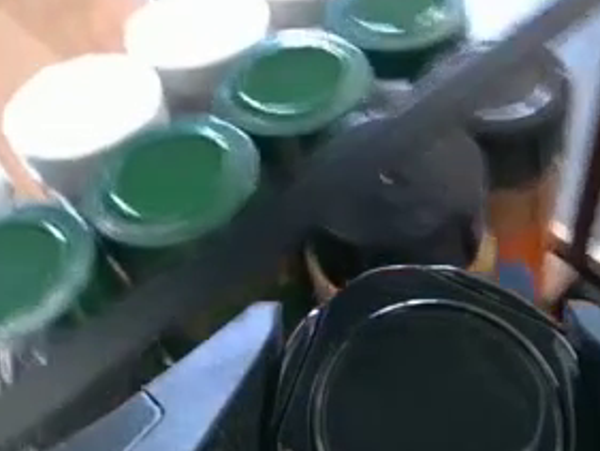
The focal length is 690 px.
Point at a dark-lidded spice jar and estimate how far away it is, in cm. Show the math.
Location: (400, 18)
Edge pixels: (327, 27), (466, 27)
Apparent size = 466 - 327 = 139 px
True size ~ 4.1 cm
Depth = focal length * true size / apparent size = 690 * 4.1 / 139 = 20.4 cm
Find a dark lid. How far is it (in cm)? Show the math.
Location: (423, 417)
Edge pixels: (276, 430), (575, 430)
Apparent size = 575 - 276 = 299 px
True size ~ 3.9 cm
Depth = focal length * true size / apparent size = 690 * 3.9 / 299 = 9.0 cm
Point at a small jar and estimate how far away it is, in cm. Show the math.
Location: (92, 97)
Edge pixels: (27, 163), (137, 63)
Apparent size = sqrt((137 - 27)**2 + (163 - 63)**2) = 149 px
True size ~ 4.4 cm
Depth = focal length * true size / apparent size = 690 * 4.4 / 149 = 20.4 cm
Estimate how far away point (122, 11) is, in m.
0.435
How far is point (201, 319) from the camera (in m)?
0.121
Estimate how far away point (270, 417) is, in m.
0.093
